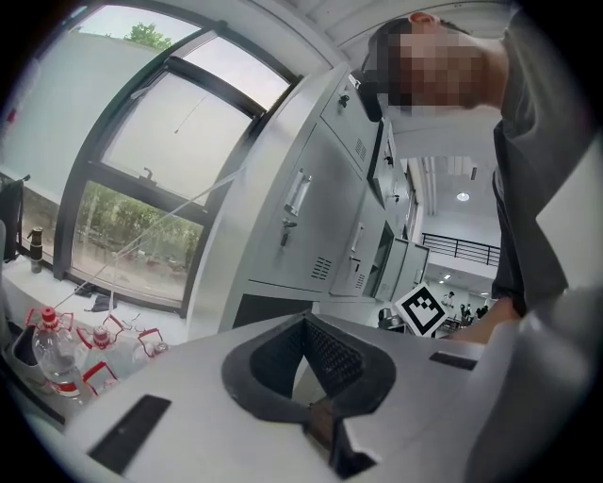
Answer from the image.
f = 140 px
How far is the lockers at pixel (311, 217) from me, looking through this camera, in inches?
That's 13.9 in.
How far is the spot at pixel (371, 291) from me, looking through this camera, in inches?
That's 33.9 in.
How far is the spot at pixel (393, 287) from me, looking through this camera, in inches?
That's 30.9 in.
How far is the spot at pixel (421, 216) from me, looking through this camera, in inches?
That's 183.1 in.
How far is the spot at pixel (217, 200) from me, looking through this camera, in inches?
That's 30.7 in.
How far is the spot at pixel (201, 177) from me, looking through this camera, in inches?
That's 28.7 in.
